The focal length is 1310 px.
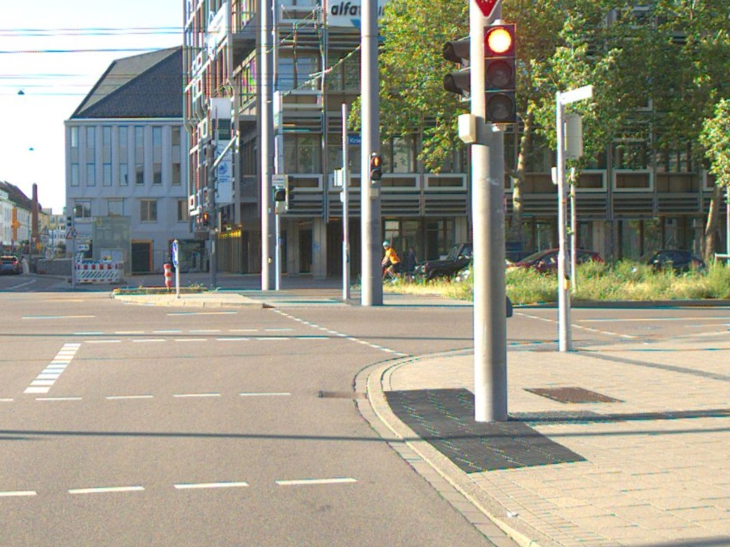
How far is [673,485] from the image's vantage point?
327 inches

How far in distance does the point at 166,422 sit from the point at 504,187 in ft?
191

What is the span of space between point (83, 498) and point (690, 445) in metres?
4.50

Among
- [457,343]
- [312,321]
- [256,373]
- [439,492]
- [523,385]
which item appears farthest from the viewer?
[312,321]

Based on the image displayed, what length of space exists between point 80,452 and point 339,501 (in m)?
2.49

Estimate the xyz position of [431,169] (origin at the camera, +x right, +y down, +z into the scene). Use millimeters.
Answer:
(3130, -4788, 63457)

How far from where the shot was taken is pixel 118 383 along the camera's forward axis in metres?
14.1

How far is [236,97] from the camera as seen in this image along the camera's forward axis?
66.7 meters

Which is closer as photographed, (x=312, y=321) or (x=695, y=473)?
(x=695, y=473)

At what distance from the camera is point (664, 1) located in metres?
62.1

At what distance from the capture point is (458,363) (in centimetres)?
1670

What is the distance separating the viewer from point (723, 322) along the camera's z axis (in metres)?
25.5

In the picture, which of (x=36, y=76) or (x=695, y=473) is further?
(x=36, y=76)

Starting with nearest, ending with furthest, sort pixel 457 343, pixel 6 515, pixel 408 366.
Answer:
pixel 6 515 < pixel 408 366 < pixel 457 343

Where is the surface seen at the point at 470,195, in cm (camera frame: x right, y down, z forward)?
(536, -383, 6776)

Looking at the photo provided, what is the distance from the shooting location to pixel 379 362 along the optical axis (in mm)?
17247

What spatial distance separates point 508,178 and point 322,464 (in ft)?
200

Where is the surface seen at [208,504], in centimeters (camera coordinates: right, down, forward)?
(-92, 130, 768)

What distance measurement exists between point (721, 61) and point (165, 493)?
53.9m

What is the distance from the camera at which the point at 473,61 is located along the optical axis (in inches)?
2306

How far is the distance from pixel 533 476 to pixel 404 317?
56.0 ft

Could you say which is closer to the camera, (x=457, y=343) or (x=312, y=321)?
(x=457, y=343)

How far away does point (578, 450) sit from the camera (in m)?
9.69
